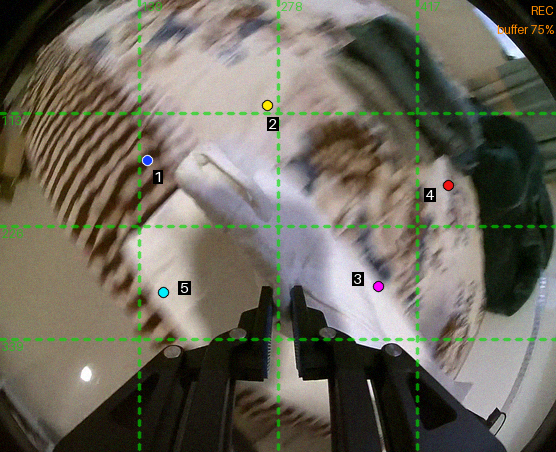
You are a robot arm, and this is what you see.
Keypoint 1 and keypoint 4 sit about 26.9 in from each other.
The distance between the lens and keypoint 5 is 8.5 in.
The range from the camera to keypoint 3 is 12.9 in.
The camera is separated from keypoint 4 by 17.6 in.
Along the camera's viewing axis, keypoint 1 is 8.2 in out.
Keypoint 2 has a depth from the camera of 10.4 in.
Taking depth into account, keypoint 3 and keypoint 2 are 13.4 in apart.
